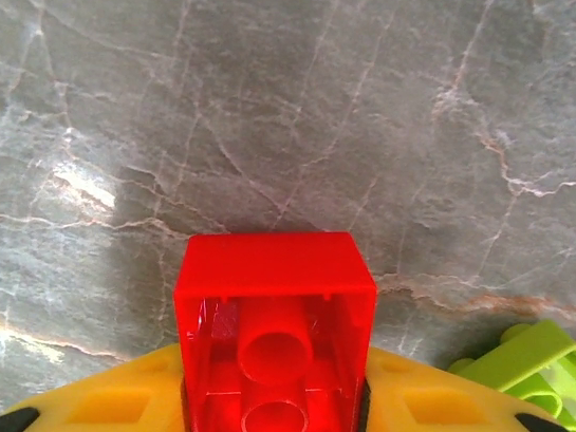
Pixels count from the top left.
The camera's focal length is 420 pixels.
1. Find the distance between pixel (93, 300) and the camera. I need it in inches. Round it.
3 inches
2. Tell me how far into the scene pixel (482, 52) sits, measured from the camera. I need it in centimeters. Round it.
8 centimeters
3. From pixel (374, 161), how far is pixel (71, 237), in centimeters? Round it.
6 centimeters
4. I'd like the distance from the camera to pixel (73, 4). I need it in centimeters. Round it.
7 centimeters
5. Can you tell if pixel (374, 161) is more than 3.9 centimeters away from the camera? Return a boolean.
True
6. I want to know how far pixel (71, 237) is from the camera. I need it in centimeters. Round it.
8 centimeters
